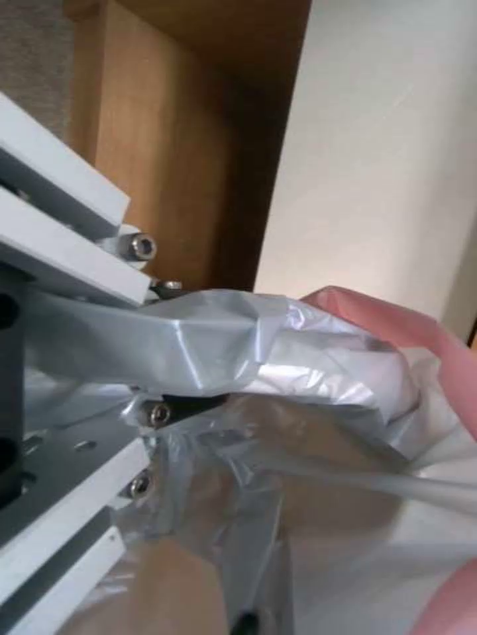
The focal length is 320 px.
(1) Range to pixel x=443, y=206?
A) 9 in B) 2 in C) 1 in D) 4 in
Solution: A
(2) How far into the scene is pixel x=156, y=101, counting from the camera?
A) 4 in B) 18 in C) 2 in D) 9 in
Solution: B
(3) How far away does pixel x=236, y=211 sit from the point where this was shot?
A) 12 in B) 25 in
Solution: B
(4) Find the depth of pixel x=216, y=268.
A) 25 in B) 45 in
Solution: A
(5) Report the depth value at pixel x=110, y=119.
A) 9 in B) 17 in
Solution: B
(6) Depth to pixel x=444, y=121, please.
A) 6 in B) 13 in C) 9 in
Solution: C
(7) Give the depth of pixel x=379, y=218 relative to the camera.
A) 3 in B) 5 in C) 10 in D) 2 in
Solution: C
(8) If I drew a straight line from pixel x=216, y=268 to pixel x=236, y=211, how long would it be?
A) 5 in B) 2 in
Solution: A
